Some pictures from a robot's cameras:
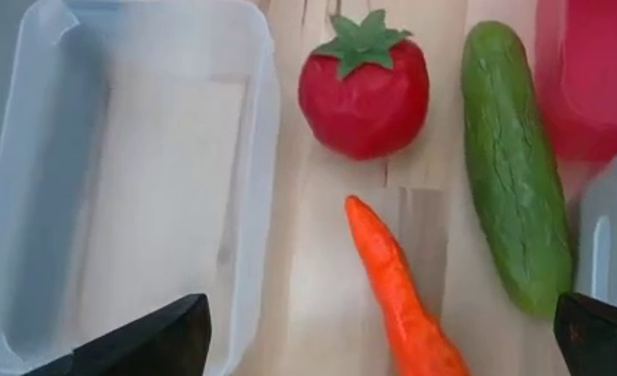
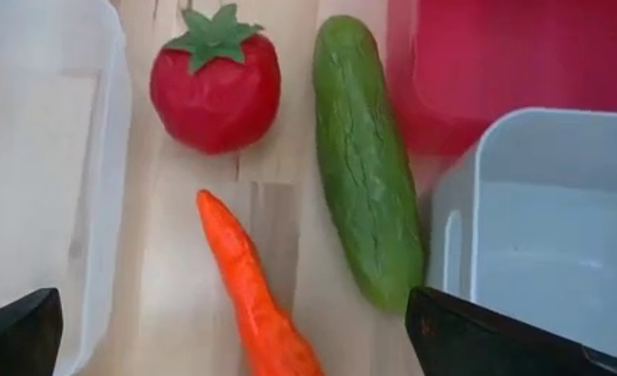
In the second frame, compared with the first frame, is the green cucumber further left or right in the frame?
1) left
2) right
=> 1
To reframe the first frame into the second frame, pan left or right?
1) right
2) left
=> 1
